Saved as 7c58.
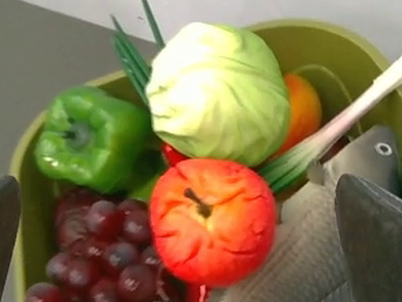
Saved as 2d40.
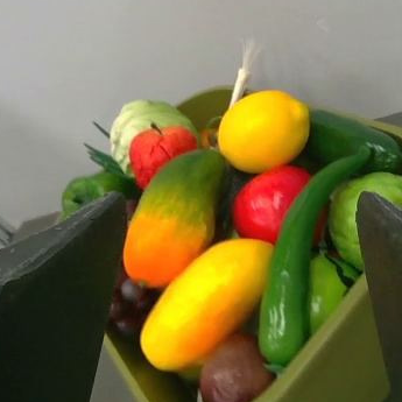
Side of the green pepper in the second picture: right.
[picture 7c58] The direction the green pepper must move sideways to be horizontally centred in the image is right.
